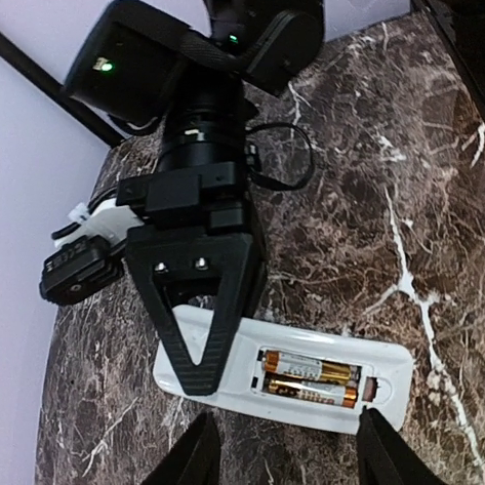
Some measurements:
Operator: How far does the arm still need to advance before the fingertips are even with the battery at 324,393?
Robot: That'd be 2.0 in.
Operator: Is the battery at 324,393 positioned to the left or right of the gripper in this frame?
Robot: Easy: right.
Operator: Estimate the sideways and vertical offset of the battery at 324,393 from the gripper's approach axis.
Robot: Shift 0.7 in right and 1.7 in down.
